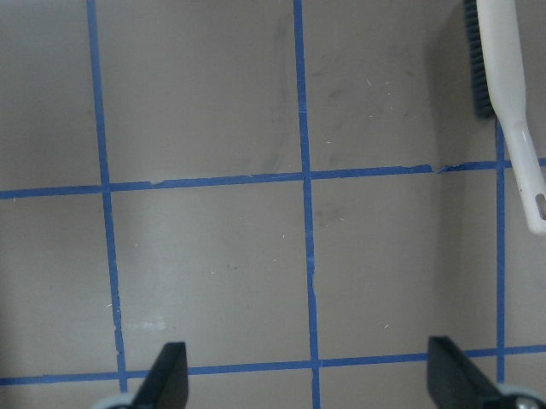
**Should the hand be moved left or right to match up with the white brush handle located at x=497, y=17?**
right

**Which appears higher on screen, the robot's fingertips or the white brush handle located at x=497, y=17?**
the white brush handle located at x=497, y=17

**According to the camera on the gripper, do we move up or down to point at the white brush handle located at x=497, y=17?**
up

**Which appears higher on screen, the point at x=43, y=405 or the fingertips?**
the fingertips

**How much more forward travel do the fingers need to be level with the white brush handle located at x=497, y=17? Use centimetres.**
28.1

